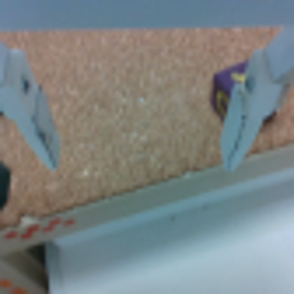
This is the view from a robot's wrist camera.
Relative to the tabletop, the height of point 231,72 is 35 mm.
